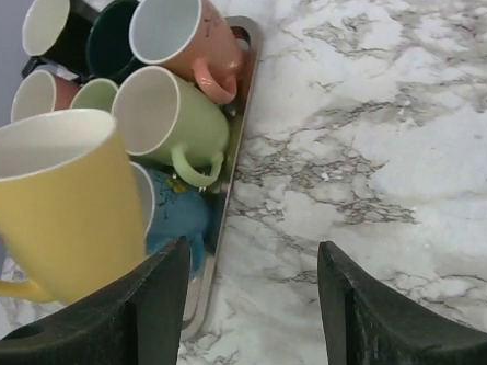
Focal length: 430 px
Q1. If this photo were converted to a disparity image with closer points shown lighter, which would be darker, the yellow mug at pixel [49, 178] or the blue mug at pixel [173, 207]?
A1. the blue mug

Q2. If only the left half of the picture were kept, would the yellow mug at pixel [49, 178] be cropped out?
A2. no

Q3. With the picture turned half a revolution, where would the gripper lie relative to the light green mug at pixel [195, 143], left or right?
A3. left

